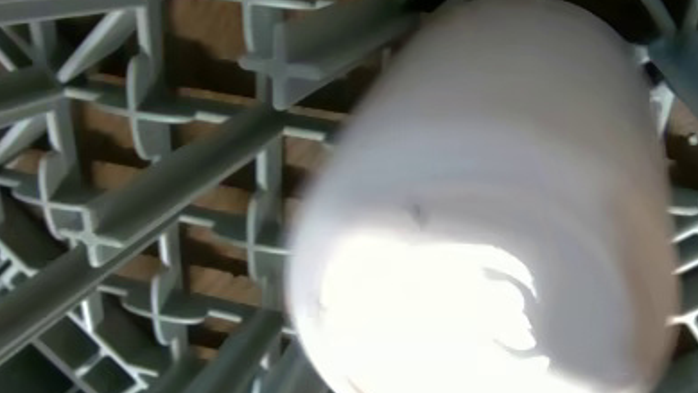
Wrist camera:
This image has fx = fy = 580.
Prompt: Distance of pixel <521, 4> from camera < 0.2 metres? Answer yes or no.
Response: yes

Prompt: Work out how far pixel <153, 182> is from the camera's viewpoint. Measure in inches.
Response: Looks like 5.2 inches.

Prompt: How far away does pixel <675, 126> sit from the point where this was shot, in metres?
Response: That's 0.153 metres.

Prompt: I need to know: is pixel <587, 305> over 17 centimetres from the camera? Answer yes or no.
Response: no

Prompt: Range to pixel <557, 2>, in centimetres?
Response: It's roughly 14.1 centimetres from the lens.

